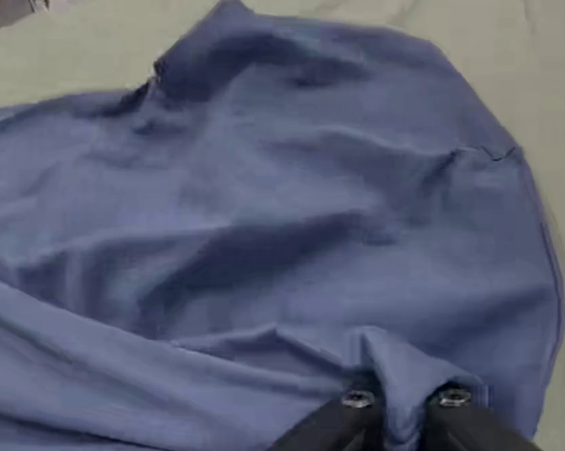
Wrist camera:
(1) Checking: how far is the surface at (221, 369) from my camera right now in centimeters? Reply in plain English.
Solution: Looking through the camera, the surface at (221, 369) is about 10.9 centimeters away.
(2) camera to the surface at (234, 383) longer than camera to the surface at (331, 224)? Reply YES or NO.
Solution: NO
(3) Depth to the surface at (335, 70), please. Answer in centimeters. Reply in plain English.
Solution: The distance from the camera to the surface at (335, 70) comes out to 22.5 centimeters.
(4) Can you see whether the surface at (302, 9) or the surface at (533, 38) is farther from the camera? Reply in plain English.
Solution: Between the surface at (302, 9) and the surface at (533, 38), the one lying at greater depth is the surface at (302, 9).
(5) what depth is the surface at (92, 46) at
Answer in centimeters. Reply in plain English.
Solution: The surface at (92, 46) lies at roughly 44.1 centimeters from the camera.
